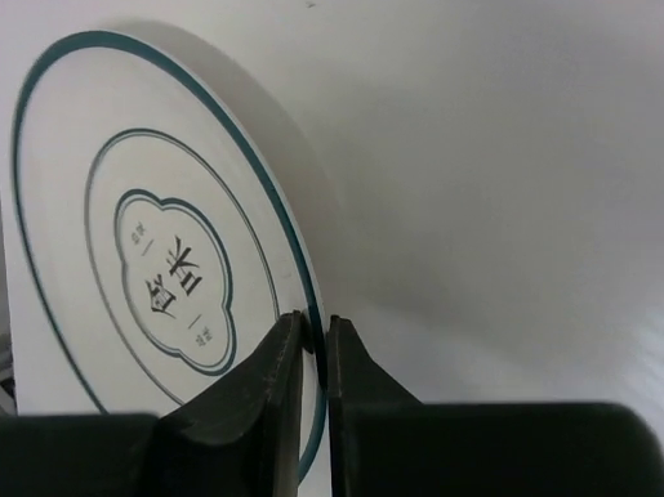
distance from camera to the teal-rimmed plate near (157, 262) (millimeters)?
About 206 mm from the camera.

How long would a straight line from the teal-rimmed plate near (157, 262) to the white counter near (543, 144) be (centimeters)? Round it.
approx 15 cm

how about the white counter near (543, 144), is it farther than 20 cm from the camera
no

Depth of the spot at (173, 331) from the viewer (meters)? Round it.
0.22 m, roughly.

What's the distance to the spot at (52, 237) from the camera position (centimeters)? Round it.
The camera is 25 cm from the spot at (52, 237).

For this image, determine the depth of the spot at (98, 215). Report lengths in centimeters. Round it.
22 cm, roughly.

